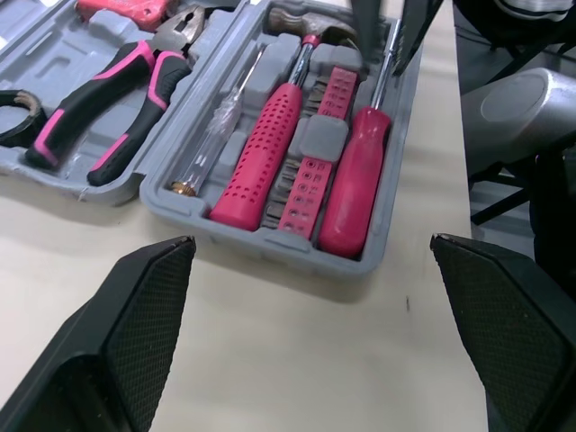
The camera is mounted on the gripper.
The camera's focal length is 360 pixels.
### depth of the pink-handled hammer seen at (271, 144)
Depth: 19.1 centimetres.

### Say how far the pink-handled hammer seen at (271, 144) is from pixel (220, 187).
They're about 3.6 centimetres apart.

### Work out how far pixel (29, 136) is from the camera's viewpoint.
The camera is 19.3 centimetres from pixel (29, 136).

